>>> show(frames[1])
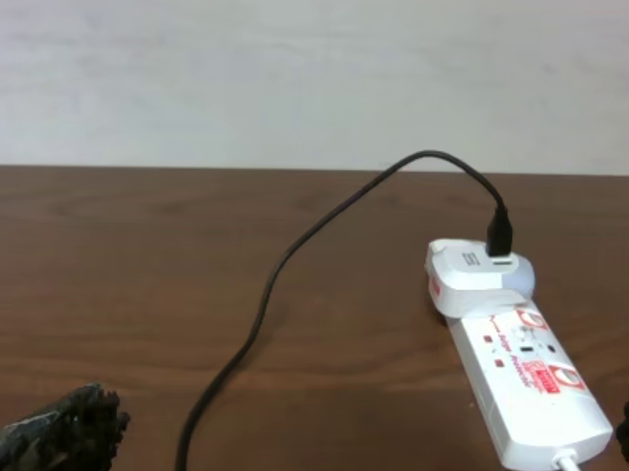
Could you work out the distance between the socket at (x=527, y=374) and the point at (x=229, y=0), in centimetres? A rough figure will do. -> Between the socket at (x=527, y=374) and the point at (x=229, y=0), the distance is 45 centimeters.
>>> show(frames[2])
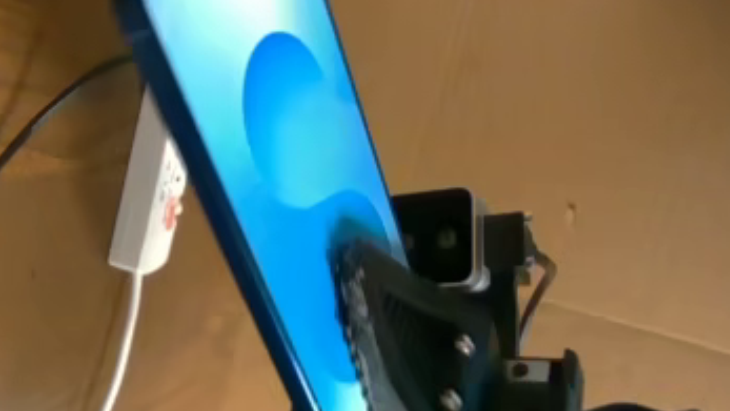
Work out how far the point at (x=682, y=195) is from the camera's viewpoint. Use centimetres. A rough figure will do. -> The range from the camera to the point at (x=682, y=195) is 80 centimeters.
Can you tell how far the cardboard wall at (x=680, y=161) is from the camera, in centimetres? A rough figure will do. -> The cardboard wall at (x=680, y=161) is at a depth of 80 centimeters.
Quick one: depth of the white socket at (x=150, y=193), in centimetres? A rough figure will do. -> In this image, the depth of the white socket at (x=150, y=193) is roughly 46 centimeters.
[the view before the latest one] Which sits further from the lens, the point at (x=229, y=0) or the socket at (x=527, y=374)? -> Looking at the socket at (x=527, y=374) and the point at (x=229, y=0), the one further back is the point at (x=229, y=0).
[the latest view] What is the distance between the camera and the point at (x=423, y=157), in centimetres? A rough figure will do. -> The depth of the point at (x=423, y=157) is 85 centimeters.
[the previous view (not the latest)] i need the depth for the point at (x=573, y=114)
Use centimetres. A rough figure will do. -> The range from the camera to the point at (x=573, y=114) is 59 centimeters.
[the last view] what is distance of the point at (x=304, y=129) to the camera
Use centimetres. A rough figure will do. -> From where the picture was taken, the point at (x=304, y=129) is about 18 centimeters away.
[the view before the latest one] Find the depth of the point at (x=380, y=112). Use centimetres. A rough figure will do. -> The distance between the lens and the point at (x=380, y=112) is 59 centimeters.
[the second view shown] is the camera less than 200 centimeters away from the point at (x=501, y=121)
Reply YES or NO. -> YES
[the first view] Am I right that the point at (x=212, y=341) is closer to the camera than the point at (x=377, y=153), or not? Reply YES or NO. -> YES
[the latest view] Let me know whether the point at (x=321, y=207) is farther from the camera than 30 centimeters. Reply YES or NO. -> NO
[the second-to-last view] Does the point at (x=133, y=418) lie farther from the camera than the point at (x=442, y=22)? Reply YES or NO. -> NO
